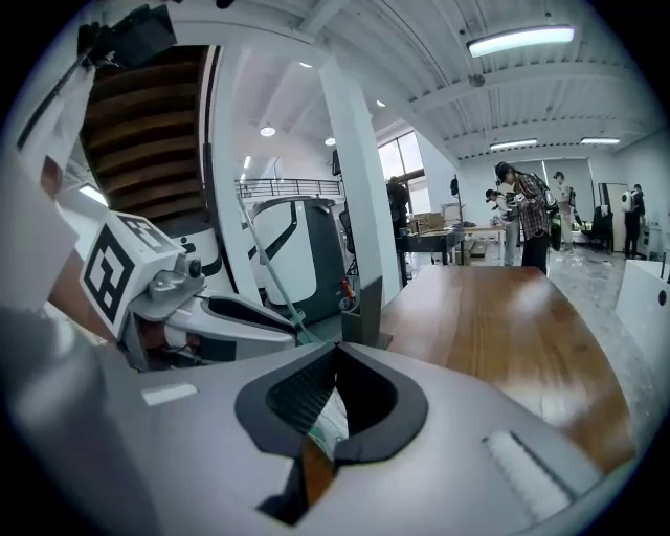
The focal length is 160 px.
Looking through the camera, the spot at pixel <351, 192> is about one hundred seven centimetres away.
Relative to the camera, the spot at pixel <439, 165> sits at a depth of four hundred twenty-eight centimetres.
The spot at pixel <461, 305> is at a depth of thirty-nine centimetres.
